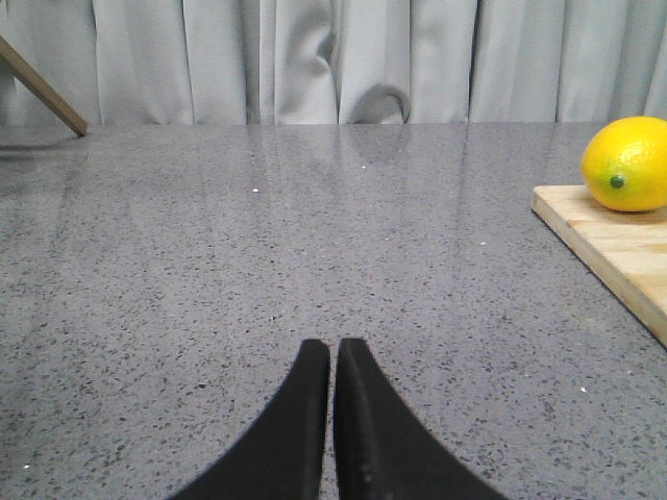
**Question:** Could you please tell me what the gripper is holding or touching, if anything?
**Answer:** Nothing visible

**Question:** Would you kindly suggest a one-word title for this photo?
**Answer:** Lemon

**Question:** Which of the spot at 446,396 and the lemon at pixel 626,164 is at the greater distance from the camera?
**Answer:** the lemon at pixel 626,164

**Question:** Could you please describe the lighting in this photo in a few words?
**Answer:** Soft, fairly even lighting

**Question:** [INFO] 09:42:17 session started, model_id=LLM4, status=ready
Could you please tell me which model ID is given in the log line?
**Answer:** LLM4

